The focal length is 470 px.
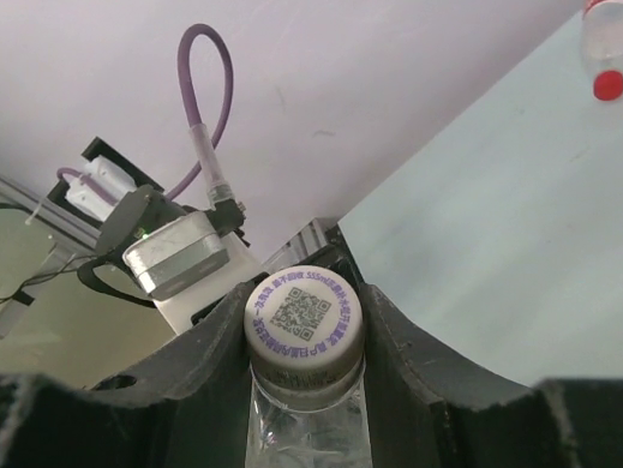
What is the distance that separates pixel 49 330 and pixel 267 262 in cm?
55.8

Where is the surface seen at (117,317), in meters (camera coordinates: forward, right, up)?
(1.066, -0.443, -0.190)

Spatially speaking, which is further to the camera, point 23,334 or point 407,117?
point 23,334

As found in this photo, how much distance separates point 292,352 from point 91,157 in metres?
0.507

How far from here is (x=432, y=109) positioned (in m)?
0.813

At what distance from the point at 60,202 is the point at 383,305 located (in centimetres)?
52.2

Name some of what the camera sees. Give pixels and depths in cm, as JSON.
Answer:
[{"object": "white cap", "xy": [305, 316], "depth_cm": 11.8}]

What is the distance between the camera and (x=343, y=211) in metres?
0.898

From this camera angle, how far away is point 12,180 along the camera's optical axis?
0.752 m

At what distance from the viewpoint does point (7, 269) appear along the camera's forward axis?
0.801 metres

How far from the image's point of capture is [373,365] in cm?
10.9

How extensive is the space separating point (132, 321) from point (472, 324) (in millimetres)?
817

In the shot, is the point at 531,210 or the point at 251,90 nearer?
the point at 531,210

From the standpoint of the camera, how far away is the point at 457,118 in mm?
772

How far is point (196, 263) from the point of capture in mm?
236

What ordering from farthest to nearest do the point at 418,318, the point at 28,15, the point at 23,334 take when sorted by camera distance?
1. the point at 23,334
2. the point at 28,15
3. the point at 418,318

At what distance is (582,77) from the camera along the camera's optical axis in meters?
0.626

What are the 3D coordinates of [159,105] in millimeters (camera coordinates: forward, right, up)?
(729, -237, 200)
